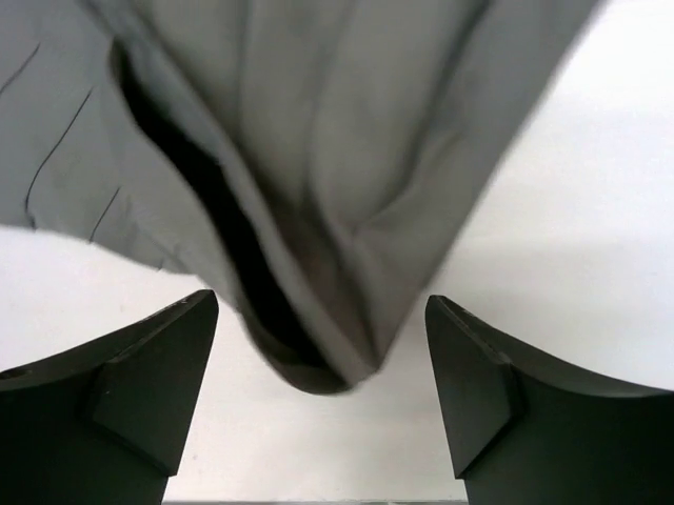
What's the spatial distance between the clothing at (317, 158) and point (526, 233) in cm?
13.3 centimetres
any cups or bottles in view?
No, none in view.
Estimate the real-world distance between point (579, 74) and point (372, 167). Measure in cm.
12.8 centimetres
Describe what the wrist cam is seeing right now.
A dark grey piece of fabric, possibly a garment, comes in from the top of the view and narrows to a point between two black gripper fingers. The background is a plain white surface. Thin dark lines, like seams or creases, run across the left part of the fabric.
Depth order question: does point (229, 365) come after point (290, 203) going away from the camera?
Yep
Which would the camera see as farther away: point (220, 487) or the clothing at (317, 158)?
Point (220, 487)
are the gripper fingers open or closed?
The gripper fingers are open, with a gap between them.
